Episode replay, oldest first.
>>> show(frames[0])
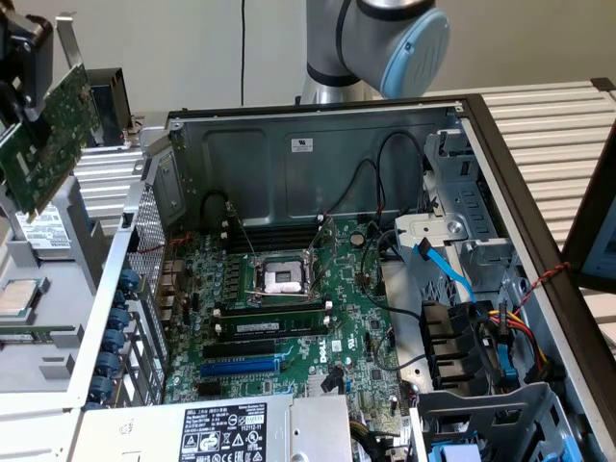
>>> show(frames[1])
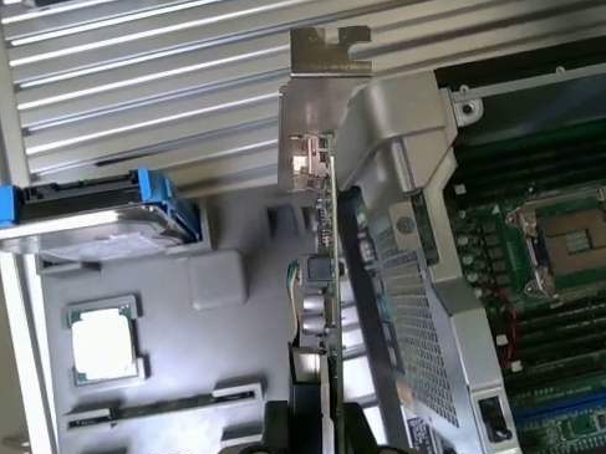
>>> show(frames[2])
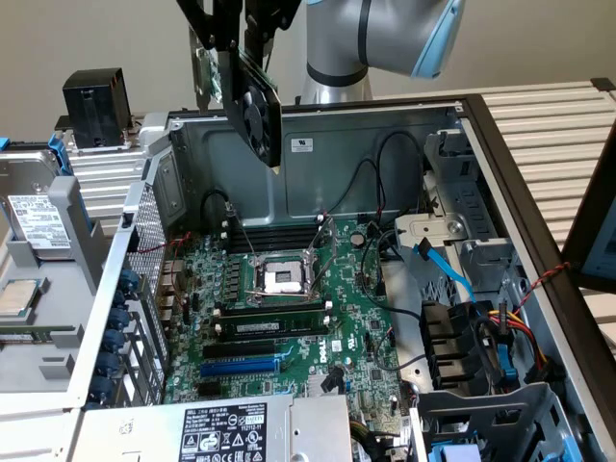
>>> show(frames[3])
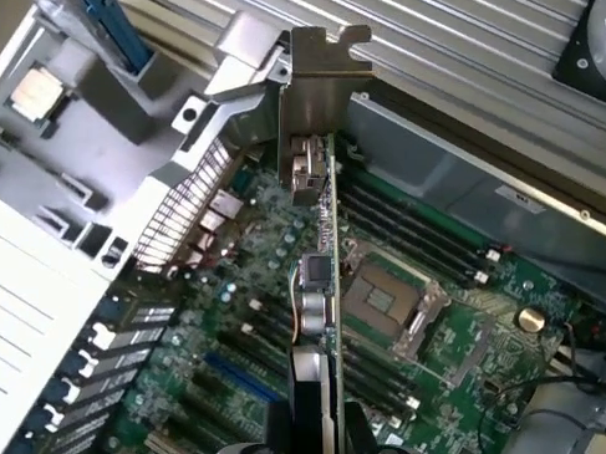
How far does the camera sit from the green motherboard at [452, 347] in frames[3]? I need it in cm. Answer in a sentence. The camera depth at the green motherboard at [452, 347] in frames[3] is 40.6 cm.
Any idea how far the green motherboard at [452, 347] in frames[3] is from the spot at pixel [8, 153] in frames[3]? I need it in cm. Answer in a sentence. The vector from the green motherboard at [452, 347] in frames[3] to the spot at pixel [8, 153] in frames[3] has a length of 44.7 cm.
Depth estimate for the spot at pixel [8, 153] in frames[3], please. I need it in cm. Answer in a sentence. The depth of the spot at pixel [8, 153] in frames[3] is 46.0 cm.
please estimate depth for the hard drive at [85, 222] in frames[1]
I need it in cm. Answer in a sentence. The hard drive at [85, 222] in frames[1] has a depth from the camera of 24.1 cm.
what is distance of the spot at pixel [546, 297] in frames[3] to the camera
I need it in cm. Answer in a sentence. The range from the camera to the spot at pixel [546, 297] in frames[3] is 41.0 cm.
